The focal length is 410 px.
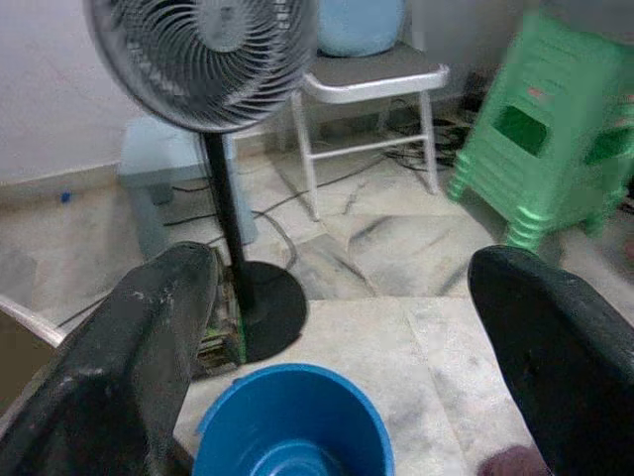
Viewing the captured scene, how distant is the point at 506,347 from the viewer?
0.086m

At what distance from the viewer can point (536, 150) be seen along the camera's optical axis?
0.967 metres

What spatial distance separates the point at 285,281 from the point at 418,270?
1.156ft

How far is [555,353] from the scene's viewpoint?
69 millimetres

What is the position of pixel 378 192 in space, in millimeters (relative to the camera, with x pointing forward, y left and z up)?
(1290, -195, 146)

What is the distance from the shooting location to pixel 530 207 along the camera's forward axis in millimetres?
1001

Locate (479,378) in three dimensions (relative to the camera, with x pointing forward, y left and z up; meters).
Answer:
(0.864, -0.349, -0.301)

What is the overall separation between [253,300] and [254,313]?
3.1 cm

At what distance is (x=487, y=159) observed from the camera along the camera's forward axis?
43.17 inches

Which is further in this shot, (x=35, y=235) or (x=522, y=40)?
(x=35, y=235)

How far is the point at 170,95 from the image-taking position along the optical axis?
1.569ft

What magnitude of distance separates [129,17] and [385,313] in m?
0.779

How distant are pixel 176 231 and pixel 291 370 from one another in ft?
2.241

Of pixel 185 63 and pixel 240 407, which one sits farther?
pixel 240 407

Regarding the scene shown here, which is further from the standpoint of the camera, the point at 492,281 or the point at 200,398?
the point at 200,398

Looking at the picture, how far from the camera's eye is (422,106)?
123.2 centimetres

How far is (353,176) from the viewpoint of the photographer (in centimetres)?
135.2
